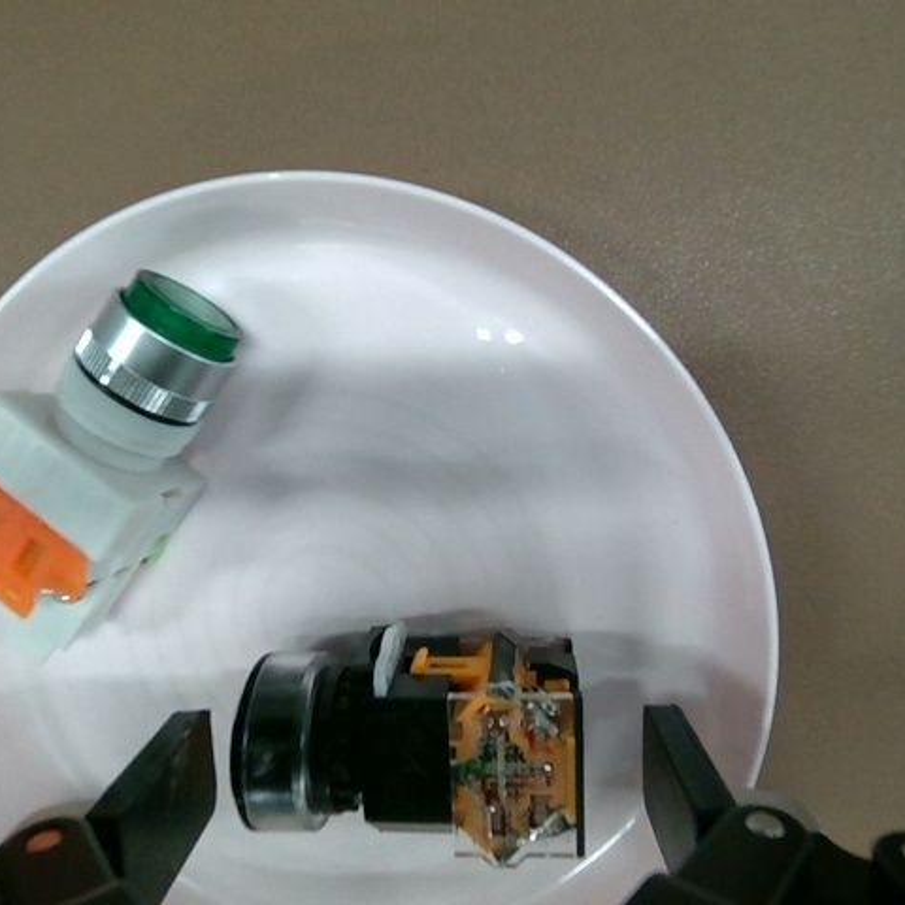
My fingers vs the plate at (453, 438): how far apart, left to right? Tell me briefly.

0.006 metres to the right, roughly.

From the gripper's perspective, how far above or below its aim is the plate? Answer in a sentence.

It's 0.064 metres up.

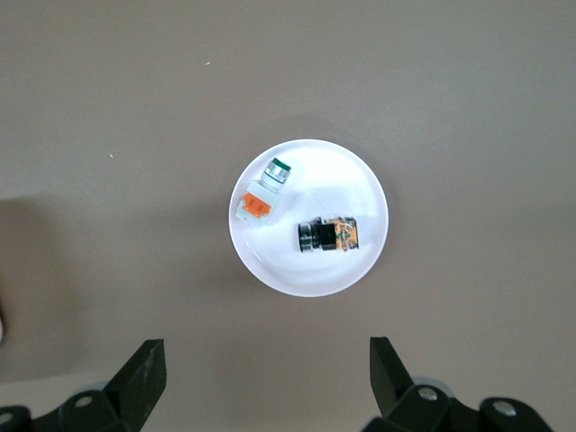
My fingers vs the plate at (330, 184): how far apart, left to right? Tell me briefly.

0.061 metres to the right, roughly.

From the gripper's perspective, how far above or below its aim is the plate? Answer in a sentence.

It's 0.070 metres up.

